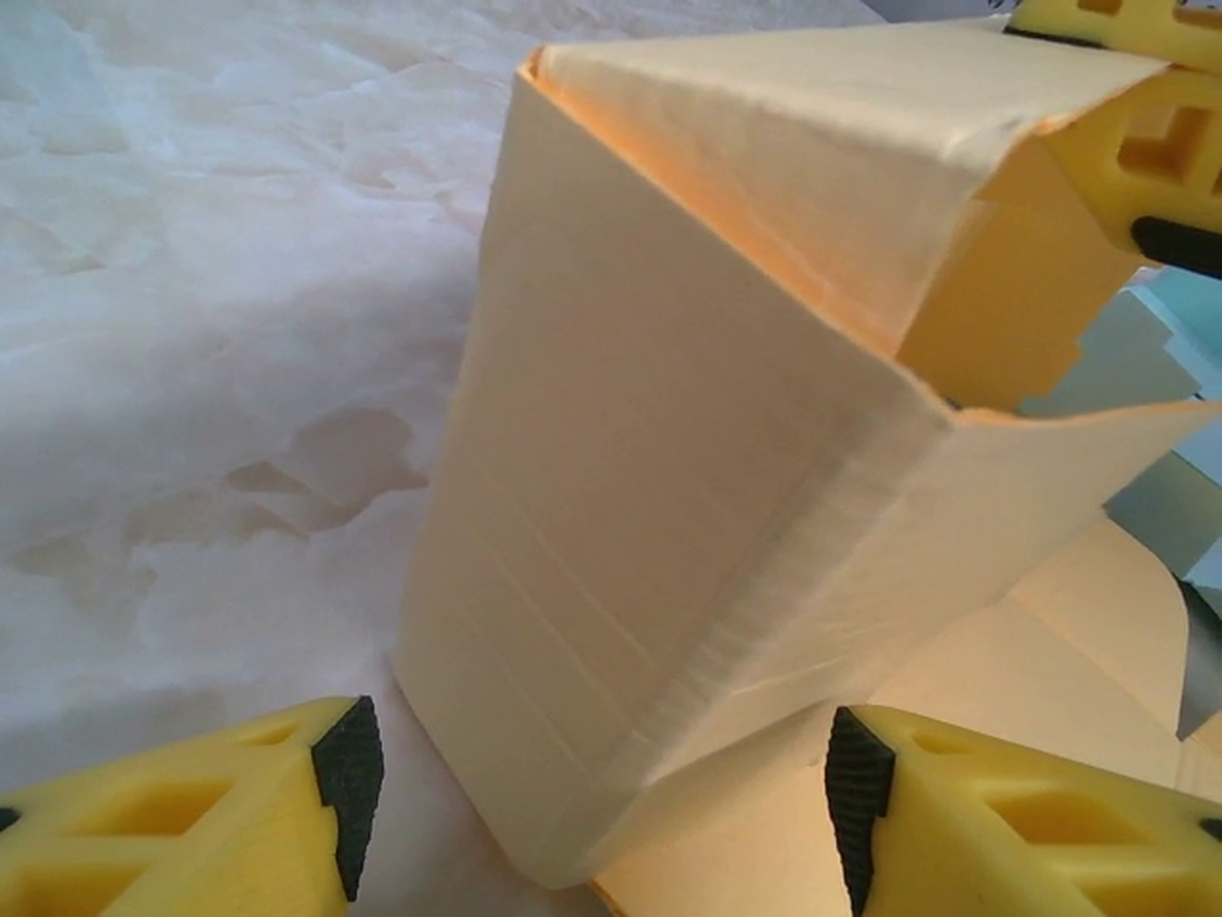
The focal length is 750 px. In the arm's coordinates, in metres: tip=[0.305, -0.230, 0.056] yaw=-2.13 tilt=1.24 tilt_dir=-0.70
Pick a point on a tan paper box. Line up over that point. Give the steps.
Tan paper box: at (707, 511)
Spot straight below the gripper: (604, 739)
Offset right in the image ≈ -0.007 m, after correcting for the viewing angle (in raw pixels, the point is right of the landing spot)
Offset up in the image ≈ 0.002 m
Image right, in the arm's axes = (cos(yaw), sin(yaw)) = (cos(-2.13), sin(-2.13)) = (-0.531, -0.848)
Image up, in the arm's axes = (-sin(yaw), cos(yaw)) = (0.848, -0.531)
Move = offset right × image right + offset up × image up = -0.007 × (-0.531, -0.848) + 0.002 × (0.848, -0.531) = (0.005, 0.005) m
Target = tip + move = (0.305, -0.230) + (0.005, 0.005) = (0.310, -0.225) m
Distance to move = √(0.005² + 0.005²) = 0.007 m
Lined up already (within 0.02 m)? 0.007 < 0.02, so yes
